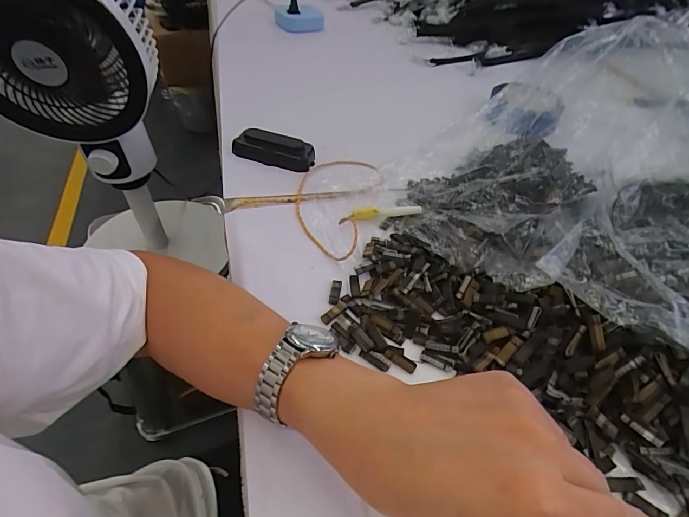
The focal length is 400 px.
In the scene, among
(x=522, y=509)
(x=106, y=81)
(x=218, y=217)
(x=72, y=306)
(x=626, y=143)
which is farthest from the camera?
(x=218, y=217)

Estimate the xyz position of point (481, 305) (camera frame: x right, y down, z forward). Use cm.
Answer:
(12.8, 4.4, 37.9)

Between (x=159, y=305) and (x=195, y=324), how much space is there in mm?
36

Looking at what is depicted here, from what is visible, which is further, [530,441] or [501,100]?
[501,100]

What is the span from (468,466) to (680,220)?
33.6cm

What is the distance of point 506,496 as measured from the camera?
0.173 metres

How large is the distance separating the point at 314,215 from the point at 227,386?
0.775 ft

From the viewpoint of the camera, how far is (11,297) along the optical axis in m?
0.230

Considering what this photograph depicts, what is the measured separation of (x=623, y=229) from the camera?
389 millimetres

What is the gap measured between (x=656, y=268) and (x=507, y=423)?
0.261m

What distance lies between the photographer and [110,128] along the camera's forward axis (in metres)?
0.527

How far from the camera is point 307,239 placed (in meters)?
0.452

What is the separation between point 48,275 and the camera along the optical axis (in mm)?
254

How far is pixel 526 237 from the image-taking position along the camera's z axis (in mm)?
419

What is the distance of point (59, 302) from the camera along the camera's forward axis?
10.00 inches

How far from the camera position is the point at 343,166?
1.801ft

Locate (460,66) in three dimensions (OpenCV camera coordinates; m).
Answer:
(0.232, -0.383, 0.808)

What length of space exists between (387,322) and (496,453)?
0.195 meters

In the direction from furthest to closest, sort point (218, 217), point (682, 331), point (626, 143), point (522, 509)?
1. point (218, 217)
2. point (626, 143)
3. point (682, 331)
4. point (522, 509)

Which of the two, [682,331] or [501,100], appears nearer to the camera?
[682,331]

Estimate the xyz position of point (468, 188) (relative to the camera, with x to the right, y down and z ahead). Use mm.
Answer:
(151, -85, 491)

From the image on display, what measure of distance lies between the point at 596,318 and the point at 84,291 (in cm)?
38.8
